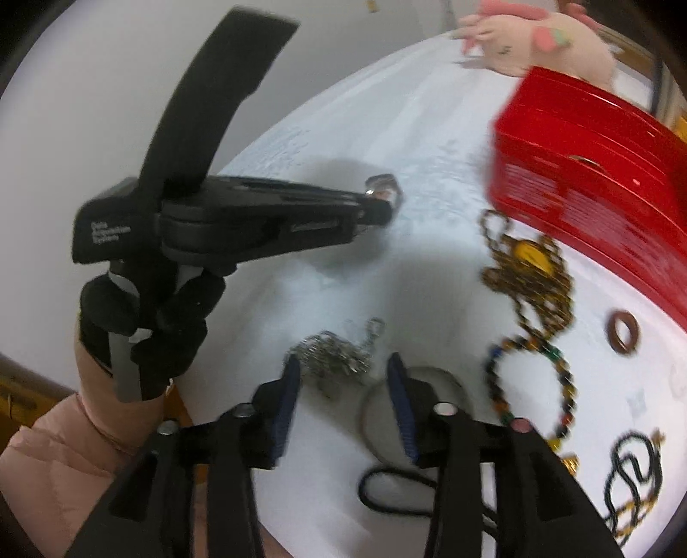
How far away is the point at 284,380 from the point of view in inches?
3.85

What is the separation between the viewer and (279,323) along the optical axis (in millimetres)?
189

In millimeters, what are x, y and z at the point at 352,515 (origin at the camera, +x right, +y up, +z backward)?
(5, -125, -109)

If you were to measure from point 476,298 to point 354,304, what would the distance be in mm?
79

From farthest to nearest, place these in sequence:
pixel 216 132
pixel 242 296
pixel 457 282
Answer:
pixel 242 296 → pixel 457 282 → pixel 216 132

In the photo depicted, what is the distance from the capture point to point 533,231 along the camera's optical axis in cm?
14.6

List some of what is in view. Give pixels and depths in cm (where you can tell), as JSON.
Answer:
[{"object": "cuff", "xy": [384, 186], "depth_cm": 17.7}, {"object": "black cord", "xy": [386, 489]}, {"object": "plain silver bangle", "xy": [364, 412]}, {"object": "silver chain", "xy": [330, 356]}]

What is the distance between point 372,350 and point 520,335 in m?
0.09

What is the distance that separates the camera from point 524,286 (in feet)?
0.43

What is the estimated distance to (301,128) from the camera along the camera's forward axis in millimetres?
348

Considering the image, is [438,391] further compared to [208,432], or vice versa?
[438,391]

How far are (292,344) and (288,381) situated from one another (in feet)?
0.26

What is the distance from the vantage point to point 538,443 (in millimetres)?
54

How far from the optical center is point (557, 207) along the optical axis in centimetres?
11.5

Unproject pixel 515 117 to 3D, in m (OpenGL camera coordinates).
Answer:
(0.124, 0.126, -0.128)

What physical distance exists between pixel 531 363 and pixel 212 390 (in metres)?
0.22

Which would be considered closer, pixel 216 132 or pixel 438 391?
pixel 216 132

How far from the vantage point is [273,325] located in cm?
19.0
